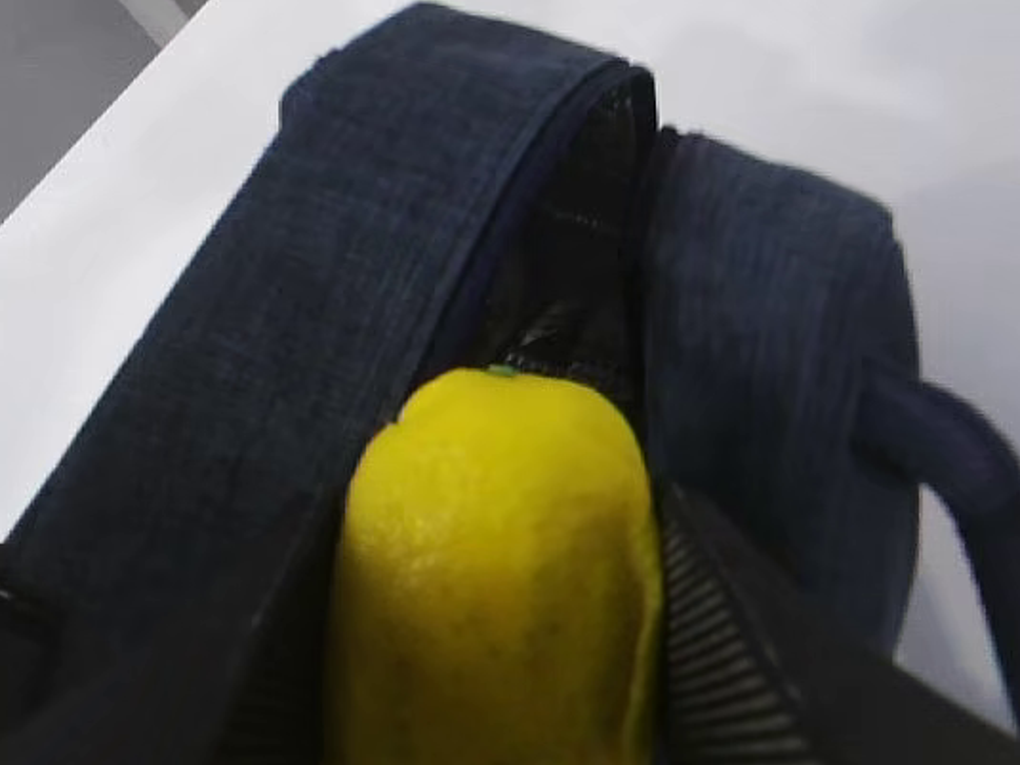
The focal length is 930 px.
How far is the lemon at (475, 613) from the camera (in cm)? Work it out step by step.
Real size ≈ 3.7 cm
Opposite edges: (332, 604), (659, 626)
Size in the image = sqrt((659 - 332)^2 + (626 - 604)^2) = 328 px
Depth = focal length * real size / size in the image = 930 * 3.7 / 328 = 10.5 cm
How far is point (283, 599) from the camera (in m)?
0.09
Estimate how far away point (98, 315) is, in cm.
50.2
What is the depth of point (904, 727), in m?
0.07
